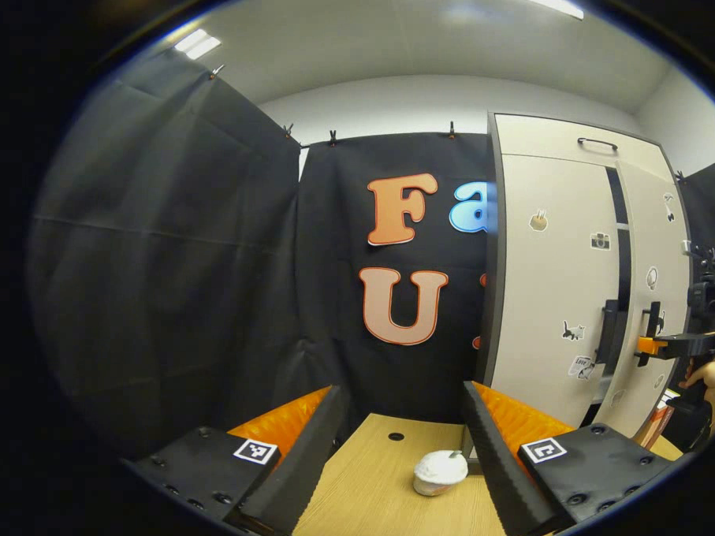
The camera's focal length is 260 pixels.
Q: Is the beige double-door shoe cabinet at 554,222 in excess of 300 millimeters from the lens?
A: Yes.
Q: Work out how far the beige double-door shoe cabinet at 554,222 is from the spot at 388,266. No need to be exact.
A: Looks like 718 millimeters.
Q: Let me check the distance from the spot at 573,318 to the spot at 562,303. No need to be exact.
A: ~49 millimeters
Q: Determine the distance from the spot at 384,102 to the spot at 479,100. No need to be exact.
A: Close to 792 millimeters.
Q: Quick one: depth of the spot at 562,303? No need to be exact.
A: Maybe 381 millimeters.
Q: From where this photo was taken, how far away is the spot at 605,189? No need to be exact.
A: 332 millimeters from the camera.
Q: I'm wondering how far the spot at 424,355 is from the spot at 605,189. No need to be exact.
A: Best guess: 940 millimeters.
Q: How far is the spot at 388,266 from me, looking through this camera? No need to be exact.
A: Around 1054 millimeters.
